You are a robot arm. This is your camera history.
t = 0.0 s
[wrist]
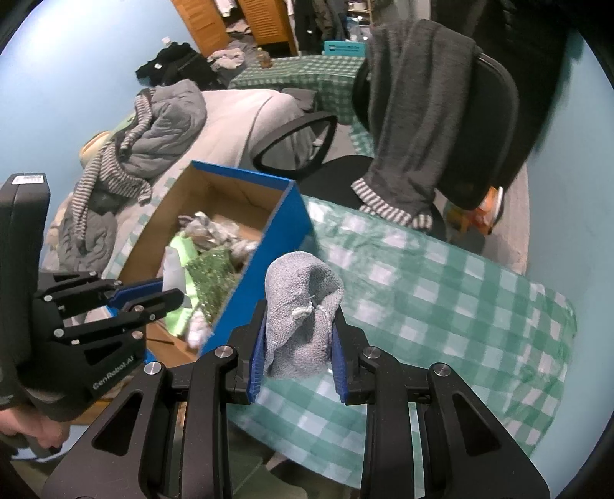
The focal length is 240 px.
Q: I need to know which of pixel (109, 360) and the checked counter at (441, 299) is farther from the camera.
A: The checked counter at (441, 299) is deeper.
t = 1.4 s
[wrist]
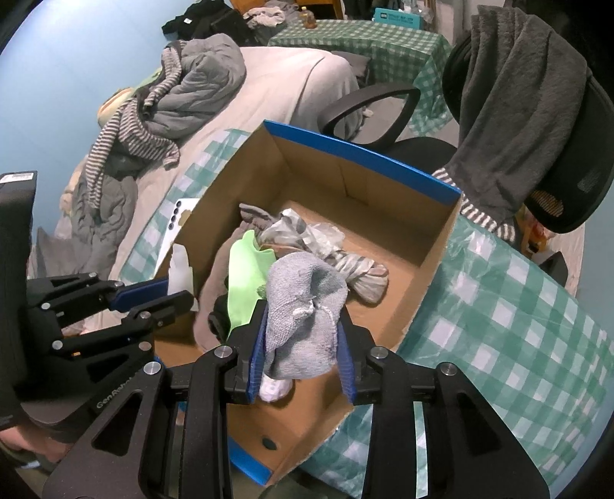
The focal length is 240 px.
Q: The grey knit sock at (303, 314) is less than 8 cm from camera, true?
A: no
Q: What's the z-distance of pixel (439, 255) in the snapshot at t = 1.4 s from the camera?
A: The camera is 15 cm from pixel (439, 255) in the snapshot at t = 1.4 s.
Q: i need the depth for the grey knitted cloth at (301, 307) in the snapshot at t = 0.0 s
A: Its depth is about 10 cm.
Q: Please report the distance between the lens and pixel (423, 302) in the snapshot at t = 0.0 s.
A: Around 29 cm.
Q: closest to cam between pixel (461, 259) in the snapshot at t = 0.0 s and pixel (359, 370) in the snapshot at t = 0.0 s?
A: Pixel (359, 370) in the snapshot at t = 0.0 s, it seems.
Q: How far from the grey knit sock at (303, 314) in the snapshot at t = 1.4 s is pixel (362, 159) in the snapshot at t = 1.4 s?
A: Approximately 16 cm.
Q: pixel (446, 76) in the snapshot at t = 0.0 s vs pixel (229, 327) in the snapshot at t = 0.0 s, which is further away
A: That would be pixel (446, 76) in the snapshot at t = 0.0 s.
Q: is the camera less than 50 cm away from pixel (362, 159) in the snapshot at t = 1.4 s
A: yes
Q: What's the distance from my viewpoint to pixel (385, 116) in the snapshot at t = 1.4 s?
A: Roughly 116 cm.
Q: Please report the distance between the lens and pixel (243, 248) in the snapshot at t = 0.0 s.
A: It's 35 cm away.
